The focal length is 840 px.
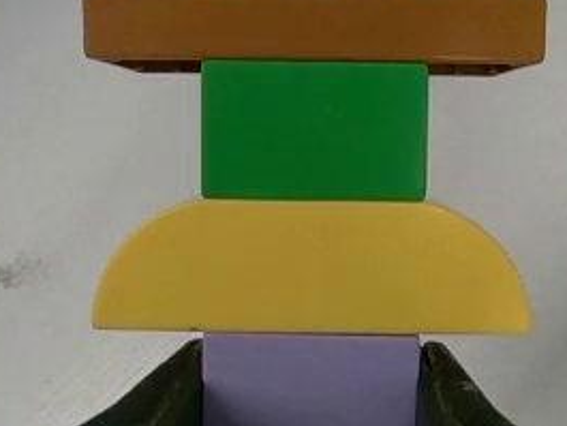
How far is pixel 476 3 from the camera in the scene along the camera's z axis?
0.12 meters

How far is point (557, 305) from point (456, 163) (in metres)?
0.07

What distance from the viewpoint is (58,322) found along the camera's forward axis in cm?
33.5

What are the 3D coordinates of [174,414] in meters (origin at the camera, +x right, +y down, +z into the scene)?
(-0.014, 0.027, 0.110)

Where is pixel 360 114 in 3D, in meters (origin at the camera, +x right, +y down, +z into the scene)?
(0.011, -0.014, 0.117)

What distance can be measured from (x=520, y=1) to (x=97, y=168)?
263 mm

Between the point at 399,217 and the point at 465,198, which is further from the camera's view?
the point at 465,198

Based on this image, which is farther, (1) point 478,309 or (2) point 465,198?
(2) point 465,198

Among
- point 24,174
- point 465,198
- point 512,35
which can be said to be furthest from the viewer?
point 24,174

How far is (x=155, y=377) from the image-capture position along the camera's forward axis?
0.409 feet

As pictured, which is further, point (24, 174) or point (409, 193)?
point (24, 174)

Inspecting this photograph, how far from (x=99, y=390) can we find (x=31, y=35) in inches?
6.36

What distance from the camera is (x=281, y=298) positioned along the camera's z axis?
0.387ft

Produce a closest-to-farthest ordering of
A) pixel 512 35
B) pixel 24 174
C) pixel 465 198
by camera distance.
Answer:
pixel 512 35 → pixel 465 198 → pixel 24 174

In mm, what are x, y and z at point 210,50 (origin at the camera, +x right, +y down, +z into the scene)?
(-10, -22, 117)

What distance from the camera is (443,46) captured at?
0.379 feet

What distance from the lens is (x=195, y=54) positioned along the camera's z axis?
11.7 cm

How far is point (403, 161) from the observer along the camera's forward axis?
117 millimetres

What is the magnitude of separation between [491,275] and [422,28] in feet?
0.12

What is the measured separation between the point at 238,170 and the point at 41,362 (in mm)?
239

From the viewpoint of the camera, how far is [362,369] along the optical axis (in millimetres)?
120

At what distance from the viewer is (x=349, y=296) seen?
11.7cm

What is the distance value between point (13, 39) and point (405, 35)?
11.87 inches
